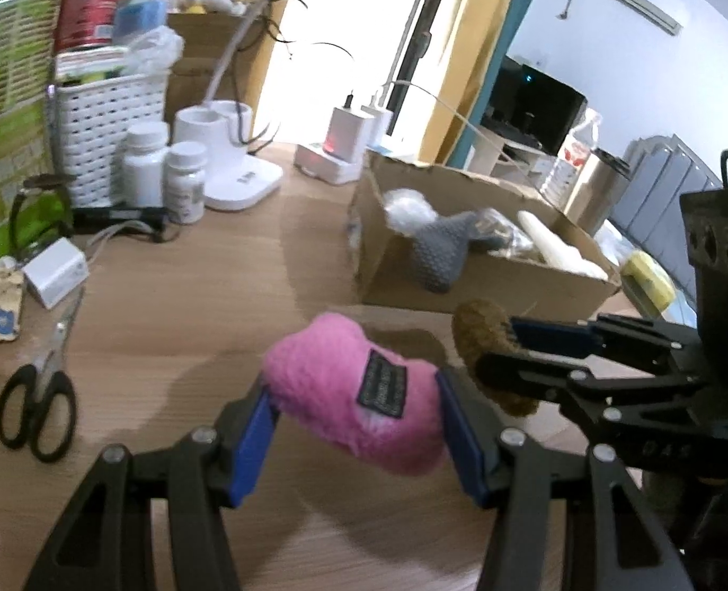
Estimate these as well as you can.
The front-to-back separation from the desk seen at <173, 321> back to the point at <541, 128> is 1.34 m.
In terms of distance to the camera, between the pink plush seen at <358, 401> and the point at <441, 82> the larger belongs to the point at <441, 82>.
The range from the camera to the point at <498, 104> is 1.49 m.
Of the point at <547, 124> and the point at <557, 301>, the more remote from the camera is the point at <547, 124>.
